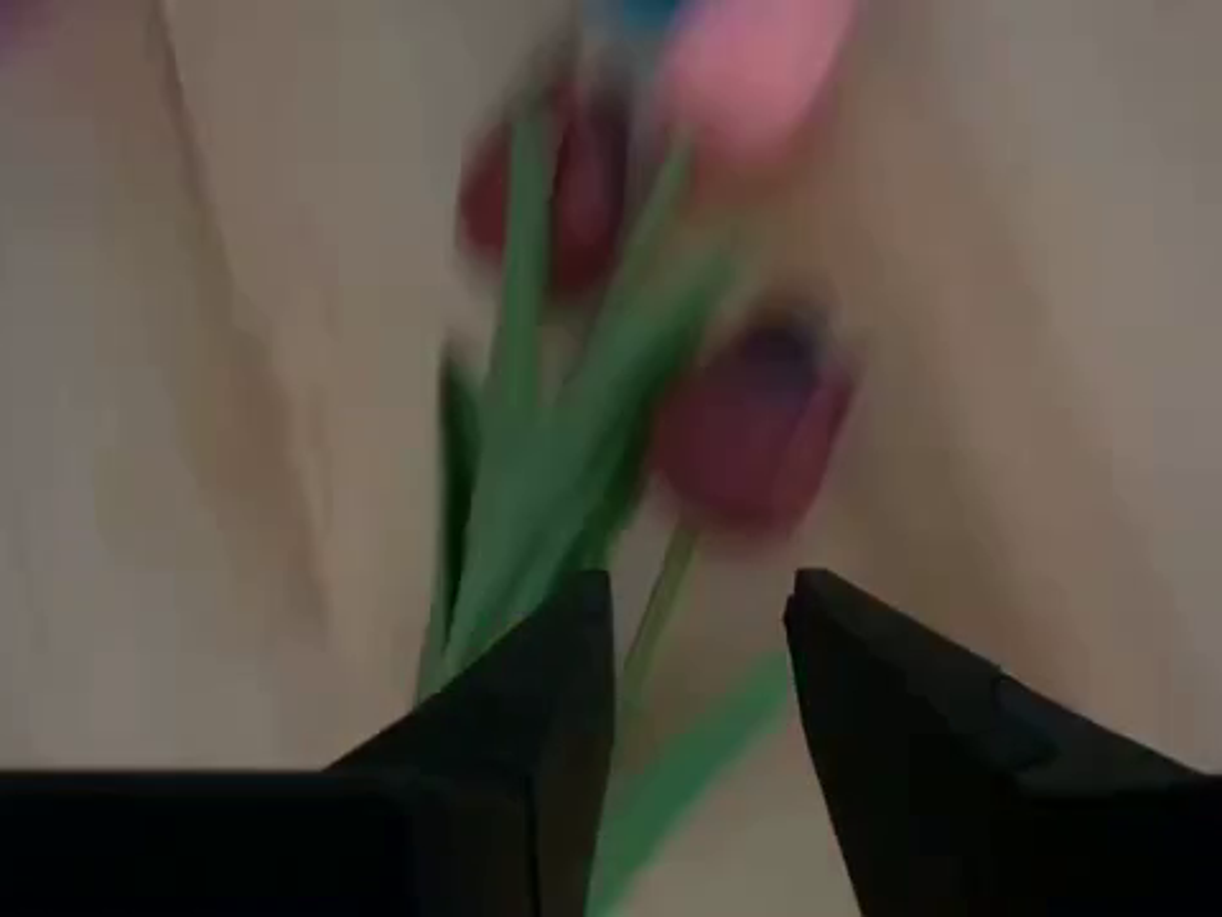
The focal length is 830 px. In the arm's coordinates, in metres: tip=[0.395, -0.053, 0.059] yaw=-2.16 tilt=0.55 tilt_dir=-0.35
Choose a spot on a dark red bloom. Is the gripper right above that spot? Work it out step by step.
Dark red bloom: at (749, 431)
Where the gripper would land: (726, 603)
Gap right in the image ≈ 0.005 m
Gap up in the image ≈ 0.030 m
Image right, in the arm's axes = (cos(yaw), sin(yaw)) = (cos(-2.16), sin(-2.16)) = (-0.556, -0.831)
Image up, in the arm's axes = (-sin(yaw), cos(yaw)) = (0.831, -0.556)
Move = gap right * image right + gap up * image up = 0.005 * (-0.556, -0.831) + 0.030 * (0.831, -0.556) = (0.022, -0.021) m
Goal = tip + move = (0.395, -0.053) + (0.022, -0.021) = (0.417, -0.074) m
Distance to move = sqrt(0.022^2 + (-0.021)^2) = 0.030 m
Lined up (within 0.02 m)? 0.030 >= 0.02, so no
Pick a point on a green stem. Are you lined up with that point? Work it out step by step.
Green stem: at (668, 592)
Where the gripper would land: (726, 603)
Gap right in the image ≈ -0.012 m
Gap up in the image ≈ 0.002 m
Image right, in the arm's axes = (cos(yaw), sin(yaw)) = (cos(-2.16), sin(-2.16)) = (-0.556, -0.831)
Image up, in the arm's axes = (-sin(yaw), cos(yaw)) = (0.831, -0.556)
Move = gap right * image right + gap up * image up = -0.012 * (-0.556, -0.831) + 0.002 * (0.831, -0.556) = (0.008, 0.009) m
Goal = tip + move = (0.395, -0.053) + (0.008, 0.009) = (0.403, -0.044) m
Distance to move = sqrt(0.008^2 + 0.009^2) = 0.012 m
Lined up (within 0.02 m)? 0.012 < 0.02, so yes
